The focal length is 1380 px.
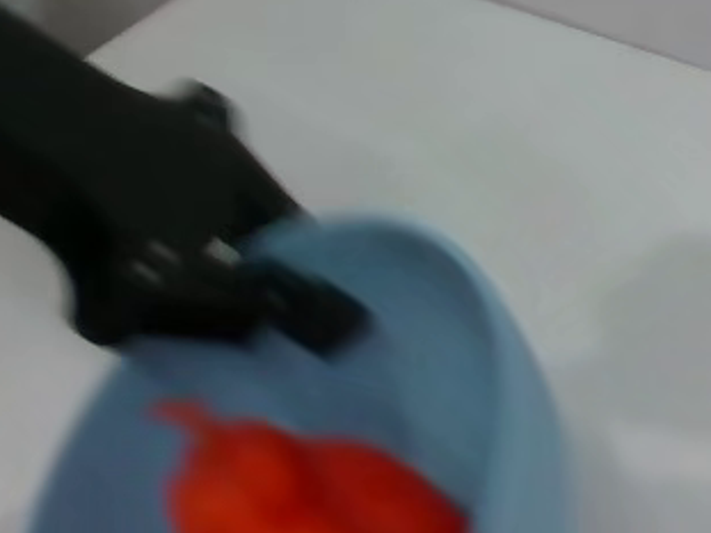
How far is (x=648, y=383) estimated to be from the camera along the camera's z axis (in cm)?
48.7

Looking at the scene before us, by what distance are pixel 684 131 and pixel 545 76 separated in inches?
3.56

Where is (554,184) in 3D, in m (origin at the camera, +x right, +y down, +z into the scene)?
(0.085, -0.035, 0.589)

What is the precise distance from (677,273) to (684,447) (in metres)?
0.085

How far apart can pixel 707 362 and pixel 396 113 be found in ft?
0.795

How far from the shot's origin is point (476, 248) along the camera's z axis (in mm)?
577

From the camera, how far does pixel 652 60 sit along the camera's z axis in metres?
0.631

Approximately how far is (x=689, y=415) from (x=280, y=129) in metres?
0.301

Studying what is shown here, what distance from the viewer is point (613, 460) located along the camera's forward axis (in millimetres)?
467

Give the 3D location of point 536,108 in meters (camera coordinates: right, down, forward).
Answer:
(0.084, -0.073, 0.635)

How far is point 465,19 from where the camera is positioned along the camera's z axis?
0.717 m

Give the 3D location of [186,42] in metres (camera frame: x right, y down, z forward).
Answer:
(-0.098, -0.131, 0.807)

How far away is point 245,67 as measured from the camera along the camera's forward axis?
0.758 metres

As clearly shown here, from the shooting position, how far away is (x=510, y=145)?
2.036 feet

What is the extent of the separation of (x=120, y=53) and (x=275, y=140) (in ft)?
0.574

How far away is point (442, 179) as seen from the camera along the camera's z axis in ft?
2.035

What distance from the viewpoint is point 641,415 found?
0.476 meters

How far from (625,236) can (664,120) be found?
74 mm
